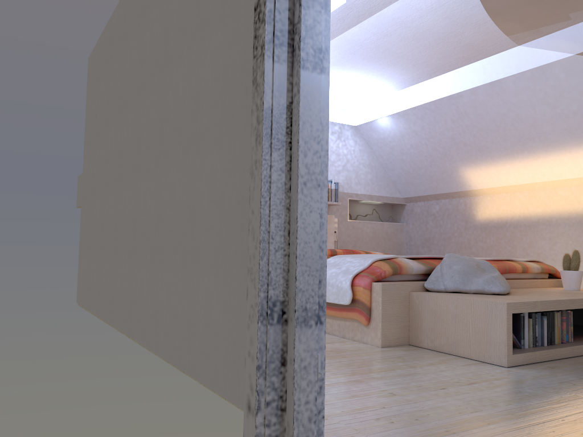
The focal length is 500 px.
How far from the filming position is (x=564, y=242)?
5.12m

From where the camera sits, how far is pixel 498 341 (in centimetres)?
242

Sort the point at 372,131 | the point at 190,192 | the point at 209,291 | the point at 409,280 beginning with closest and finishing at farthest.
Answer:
the point at 209,291
the point at 190,192
the point at 409,280
the point at 372,131

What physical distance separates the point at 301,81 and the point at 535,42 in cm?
384

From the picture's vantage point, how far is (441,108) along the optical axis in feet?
18.1

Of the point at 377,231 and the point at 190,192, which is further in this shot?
the point at 377,231

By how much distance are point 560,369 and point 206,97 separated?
205 centimetres

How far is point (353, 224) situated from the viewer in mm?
6587

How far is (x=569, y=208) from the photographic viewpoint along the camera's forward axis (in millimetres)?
5090

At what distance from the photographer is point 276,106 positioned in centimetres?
132

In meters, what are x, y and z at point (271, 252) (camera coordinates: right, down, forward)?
(-0.05, 0.09, 1.29)

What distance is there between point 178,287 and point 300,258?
118 centimetres

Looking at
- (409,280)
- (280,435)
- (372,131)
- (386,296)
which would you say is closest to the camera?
(280,435)

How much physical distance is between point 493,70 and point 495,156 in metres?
1.04

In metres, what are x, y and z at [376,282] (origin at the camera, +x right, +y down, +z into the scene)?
(0.49, 0.37, 2.92)

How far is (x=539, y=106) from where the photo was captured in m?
4.72

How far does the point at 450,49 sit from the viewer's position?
4.56 meters

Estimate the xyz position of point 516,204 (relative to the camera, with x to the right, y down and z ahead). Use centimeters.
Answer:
(250, -15, 561)

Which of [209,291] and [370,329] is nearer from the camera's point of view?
[209,291]

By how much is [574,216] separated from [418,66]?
2.16 metres

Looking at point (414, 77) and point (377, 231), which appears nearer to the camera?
point (414, 77)

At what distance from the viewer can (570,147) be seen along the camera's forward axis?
189 inches

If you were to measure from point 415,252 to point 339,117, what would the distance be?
6.92 feet
